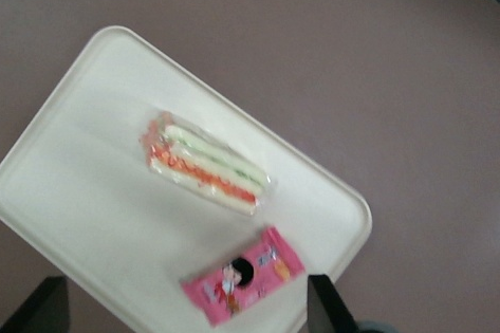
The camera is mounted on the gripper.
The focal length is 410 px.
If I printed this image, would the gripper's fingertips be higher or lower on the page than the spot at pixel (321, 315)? Higher.
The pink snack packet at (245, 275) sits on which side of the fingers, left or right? Right.
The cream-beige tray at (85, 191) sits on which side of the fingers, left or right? Left.
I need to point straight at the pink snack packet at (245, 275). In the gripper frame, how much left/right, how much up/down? 3.8 cm right; 11.9 cm down.
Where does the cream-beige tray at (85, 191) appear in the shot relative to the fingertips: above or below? Above.
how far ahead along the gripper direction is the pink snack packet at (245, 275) 24.8 cm.
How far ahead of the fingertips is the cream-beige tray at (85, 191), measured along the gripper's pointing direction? 31.2 cm.
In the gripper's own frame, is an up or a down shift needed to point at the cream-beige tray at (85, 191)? Down.
